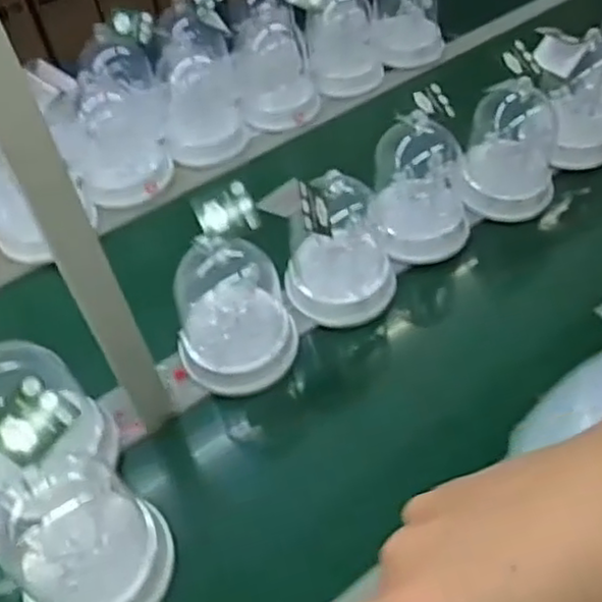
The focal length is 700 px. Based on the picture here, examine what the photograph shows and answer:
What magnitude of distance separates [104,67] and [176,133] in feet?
0.556

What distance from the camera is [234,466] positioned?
42.11 inches

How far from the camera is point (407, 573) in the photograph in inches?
9.72

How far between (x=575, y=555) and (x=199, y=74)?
1.096 metres

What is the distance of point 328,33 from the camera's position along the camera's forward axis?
130.2 cm

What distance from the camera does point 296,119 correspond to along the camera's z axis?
1287mm

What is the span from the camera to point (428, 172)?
3.173ft

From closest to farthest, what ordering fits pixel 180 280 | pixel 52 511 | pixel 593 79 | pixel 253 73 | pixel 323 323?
pixel 52 511 < pixel 180 280 < pixel 323 323 < pixel 593 79 < pixel 253 73

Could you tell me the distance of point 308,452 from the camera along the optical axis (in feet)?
3.584

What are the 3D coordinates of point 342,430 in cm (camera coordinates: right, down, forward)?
(6.4, 19.6, 109.2)

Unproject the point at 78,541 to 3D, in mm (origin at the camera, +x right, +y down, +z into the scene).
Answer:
(-207, 224, 689)

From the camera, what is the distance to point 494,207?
1065mm

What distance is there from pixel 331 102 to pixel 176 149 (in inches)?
13.26

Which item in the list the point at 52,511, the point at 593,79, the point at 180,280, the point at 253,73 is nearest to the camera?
the point at 52,511

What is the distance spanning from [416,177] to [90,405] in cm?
52.0

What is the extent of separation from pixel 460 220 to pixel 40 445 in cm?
66.0

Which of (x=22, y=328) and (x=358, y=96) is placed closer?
(x=22, y=328)

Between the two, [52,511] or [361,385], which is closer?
[52,511]

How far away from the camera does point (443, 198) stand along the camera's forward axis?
1029 millimetres

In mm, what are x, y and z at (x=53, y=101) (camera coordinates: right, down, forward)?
(-398, -321, 1131)

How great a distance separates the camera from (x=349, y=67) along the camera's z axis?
1351mm

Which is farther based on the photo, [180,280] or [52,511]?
[180,280]

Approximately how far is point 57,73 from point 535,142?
29.79 inches
